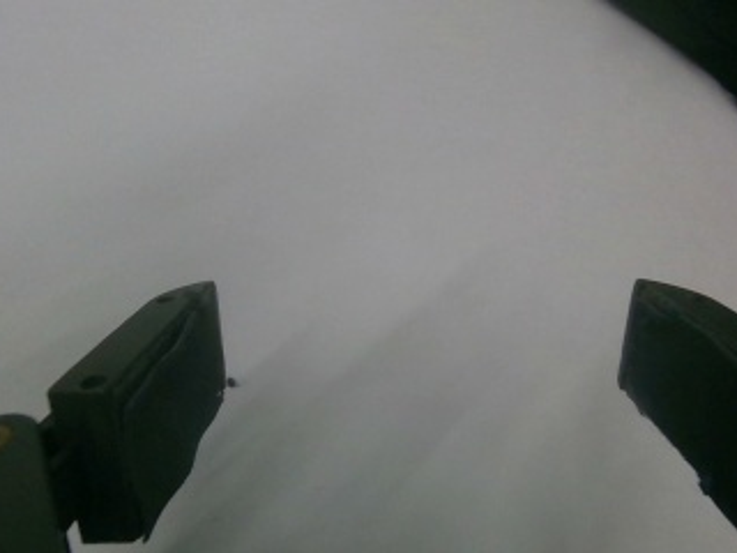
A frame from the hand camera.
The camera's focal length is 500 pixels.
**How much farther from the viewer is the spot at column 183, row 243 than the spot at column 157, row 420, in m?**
Looks like 0.070 meters.

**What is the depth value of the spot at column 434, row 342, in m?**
Its depth is about 0.138 meters.

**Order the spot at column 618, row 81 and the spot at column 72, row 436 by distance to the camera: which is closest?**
That would be the spot at column 72, row 436.

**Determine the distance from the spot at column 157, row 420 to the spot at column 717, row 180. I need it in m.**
approx 0.212 meters

